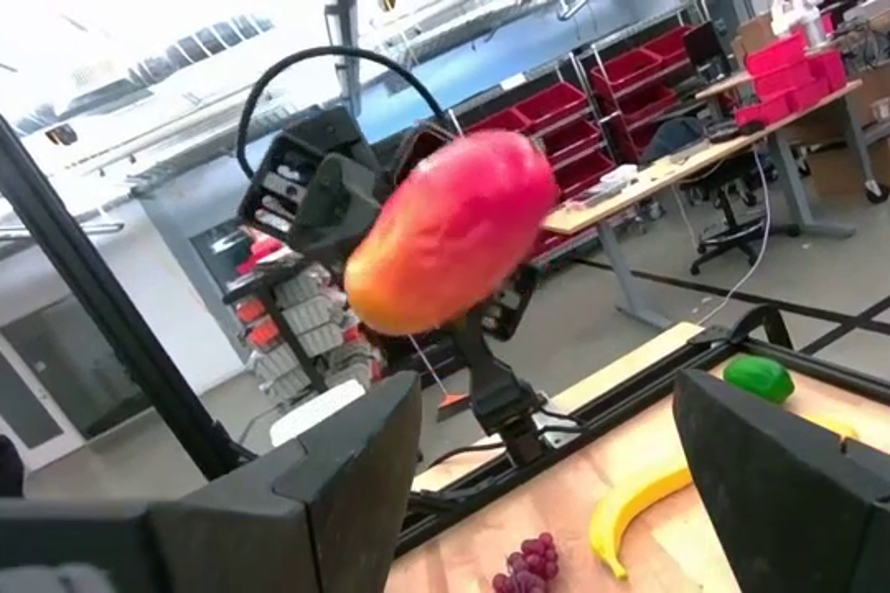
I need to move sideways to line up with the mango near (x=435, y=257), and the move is 3.5 centimeters left.
